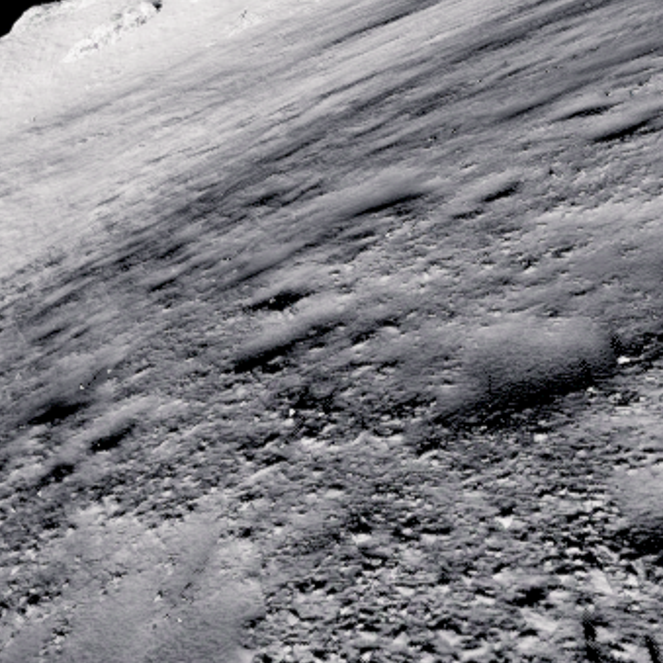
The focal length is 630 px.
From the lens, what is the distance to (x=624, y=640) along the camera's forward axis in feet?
7.90

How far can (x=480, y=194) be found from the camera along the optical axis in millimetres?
6277

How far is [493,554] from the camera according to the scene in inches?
110

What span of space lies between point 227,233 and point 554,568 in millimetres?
7892

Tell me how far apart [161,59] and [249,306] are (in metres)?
57.1

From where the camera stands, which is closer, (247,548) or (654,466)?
(654,466)

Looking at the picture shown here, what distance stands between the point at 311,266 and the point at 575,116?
349cm

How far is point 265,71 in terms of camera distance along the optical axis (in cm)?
3228

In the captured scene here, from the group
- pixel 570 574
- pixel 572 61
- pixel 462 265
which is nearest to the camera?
pixel 570 574

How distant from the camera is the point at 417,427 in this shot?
11.9 ft

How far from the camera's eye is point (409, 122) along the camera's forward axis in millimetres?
10927

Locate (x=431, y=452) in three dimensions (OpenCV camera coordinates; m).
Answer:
(0.47, 0.57, 3.42)

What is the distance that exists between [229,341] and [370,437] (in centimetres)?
236

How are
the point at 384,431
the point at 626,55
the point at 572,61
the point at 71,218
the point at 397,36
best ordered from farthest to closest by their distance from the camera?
the point at 71,218
the point at 397,36
the point at 572,61
the point at 626,55
the point at 384,431

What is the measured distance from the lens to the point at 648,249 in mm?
4415

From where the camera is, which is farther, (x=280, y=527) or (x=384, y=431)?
(x=384, y=431)

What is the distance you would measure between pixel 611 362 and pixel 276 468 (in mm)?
1857

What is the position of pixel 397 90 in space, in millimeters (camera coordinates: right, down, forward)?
(1451, -5400, 13656)

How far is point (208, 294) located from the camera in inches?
284

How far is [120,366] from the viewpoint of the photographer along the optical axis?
6.36 meters

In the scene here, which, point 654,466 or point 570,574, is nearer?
point 570,574

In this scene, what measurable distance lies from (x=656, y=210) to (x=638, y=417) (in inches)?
88.8

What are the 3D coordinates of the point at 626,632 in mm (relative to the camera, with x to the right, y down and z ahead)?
(924, 941, 2424)
